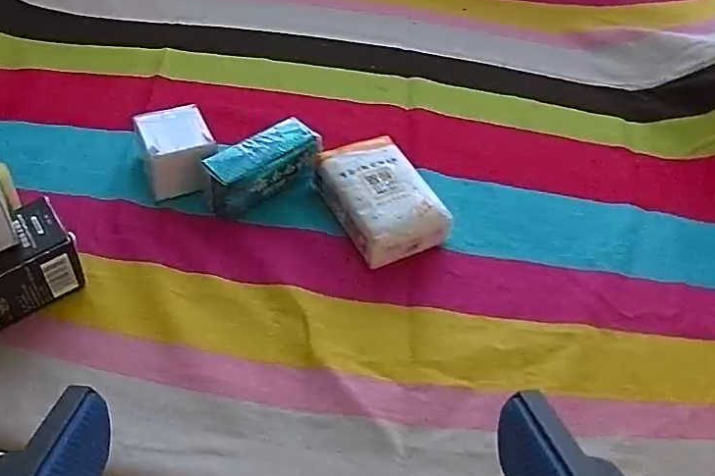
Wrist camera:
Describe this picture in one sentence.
A few small boxes and packets lie on a brightly striped cloth, with two gripper fingertips showing at the bottom edge.
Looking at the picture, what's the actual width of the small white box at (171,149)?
The width of the small white box at (171,149) is 4.3 centimeters.
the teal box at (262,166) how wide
To grasp the teal box at (262,166), the gripper must open about 3.6 centimeters.
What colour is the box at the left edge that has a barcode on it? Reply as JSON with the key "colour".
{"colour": "black"}
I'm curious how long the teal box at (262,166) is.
Judging from the image, the teal box at (262,166) is about 7.4 centimeters long.
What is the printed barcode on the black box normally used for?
It is scanned to identify the product, for example at a checkout.
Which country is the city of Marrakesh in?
Marrakesh is in Morocco.
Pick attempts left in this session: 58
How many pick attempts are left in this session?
58 pick attempts
